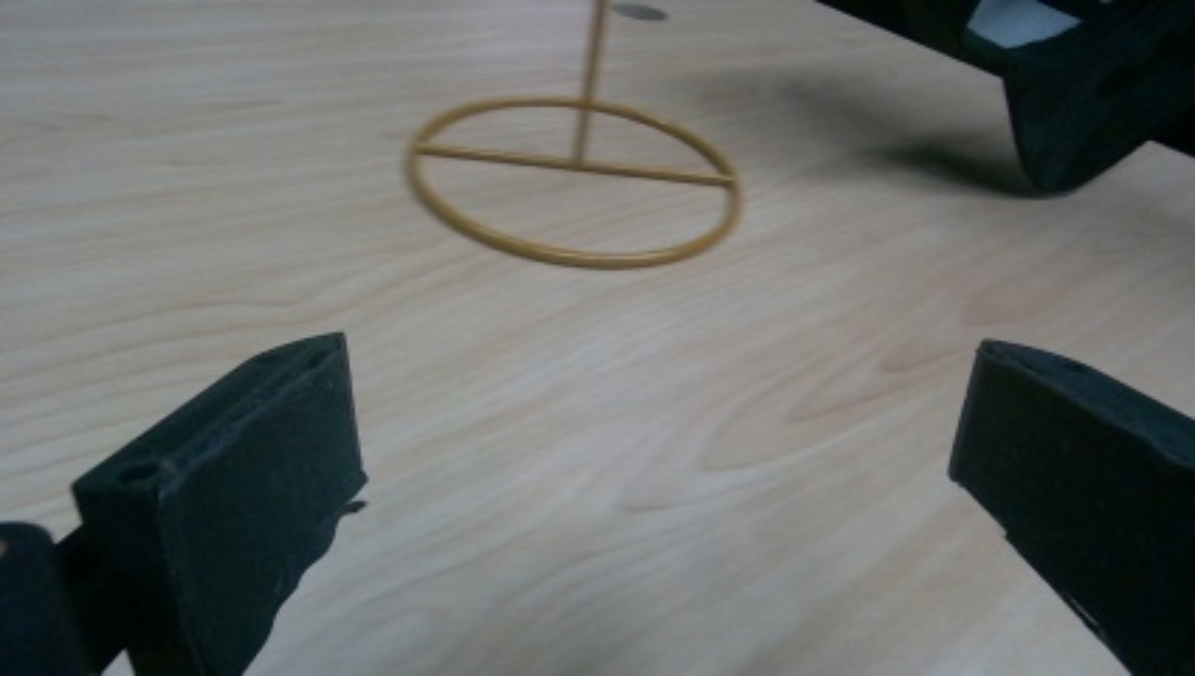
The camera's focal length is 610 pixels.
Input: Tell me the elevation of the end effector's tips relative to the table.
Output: Around 0.062 m.
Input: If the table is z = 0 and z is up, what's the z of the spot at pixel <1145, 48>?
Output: Around 0.083 m.
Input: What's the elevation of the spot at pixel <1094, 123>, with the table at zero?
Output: Around 0.045 m.
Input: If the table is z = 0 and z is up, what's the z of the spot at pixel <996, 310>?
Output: Around 0.000 m.
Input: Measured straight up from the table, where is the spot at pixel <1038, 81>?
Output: Around 0.063 m.
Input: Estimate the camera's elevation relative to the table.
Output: Around 0.142 m.
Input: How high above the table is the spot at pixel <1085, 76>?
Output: Around 0.069 m.
